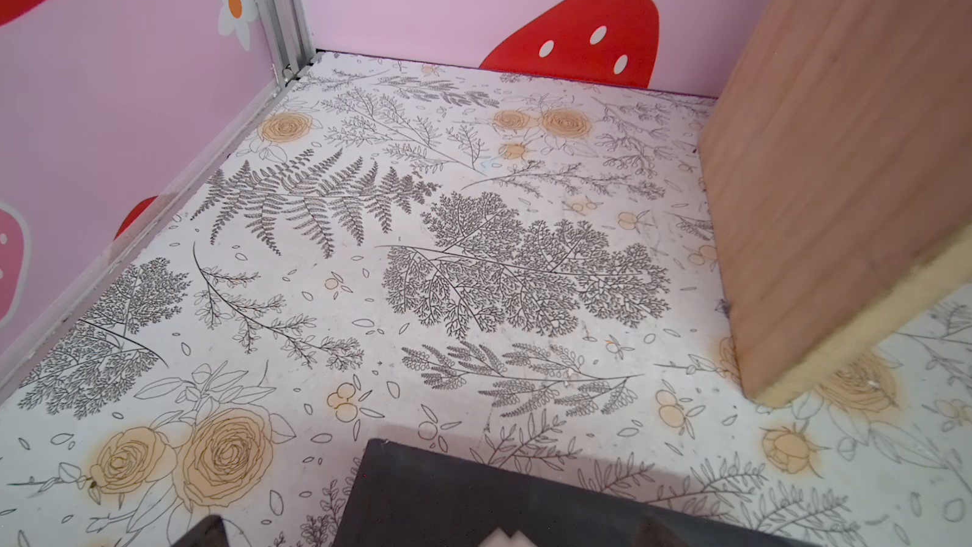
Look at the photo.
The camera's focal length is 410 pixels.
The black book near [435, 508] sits 5.4 cm from the gripper's fingertips.
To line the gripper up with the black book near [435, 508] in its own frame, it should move 0.2 cm to the right and 3.8 cm down.
